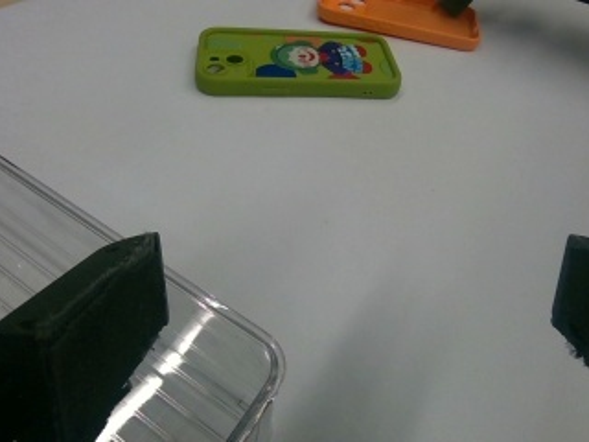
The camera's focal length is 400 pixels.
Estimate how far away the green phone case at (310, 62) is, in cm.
29.8
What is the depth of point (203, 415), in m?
0.156
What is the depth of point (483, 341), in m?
0.190
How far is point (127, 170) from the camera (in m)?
0.229
